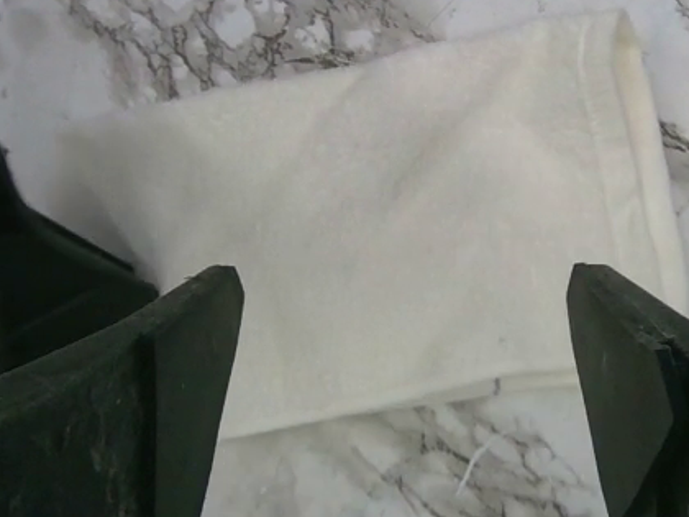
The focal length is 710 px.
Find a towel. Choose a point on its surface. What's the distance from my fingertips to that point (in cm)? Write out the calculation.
Where the fingertips would meet: pixel (405, 278), depth ≈ 14.9 cm
Towel: pixel (406, 184), depth ≈ 33.9 cm
Ahead = object depth − fingertip depth = 33.9 − 14.9 = 19.0 cm
Right of the fingertips ≈ -0.9 cm
Down from the fingertips ≈ -2.1 cm
Total distance = √(ahead² + right² + down²) = √(19.0² + (-0.9)² + (-2.1)²) = 19.1 cm
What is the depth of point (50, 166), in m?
0.378
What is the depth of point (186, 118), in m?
0.366
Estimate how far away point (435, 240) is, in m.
0.333
